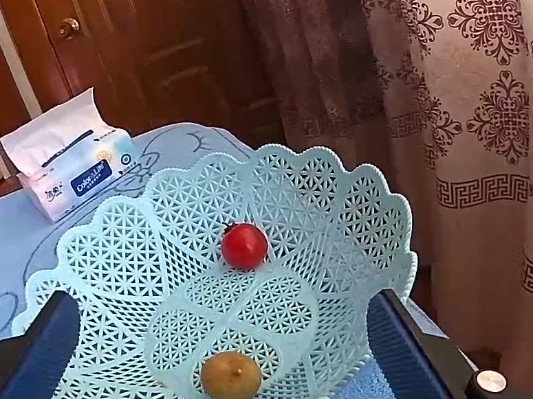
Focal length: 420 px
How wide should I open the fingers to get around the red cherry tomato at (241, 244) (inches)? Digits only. 1.1
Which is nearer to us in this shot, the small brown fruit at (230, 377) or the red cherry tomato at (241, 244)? small brown fruit
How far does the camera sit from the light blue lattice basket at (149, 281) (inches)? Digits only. 10.9
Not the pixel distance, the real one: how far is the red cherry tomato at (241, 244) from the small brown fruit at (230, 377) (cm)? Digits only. 10.0
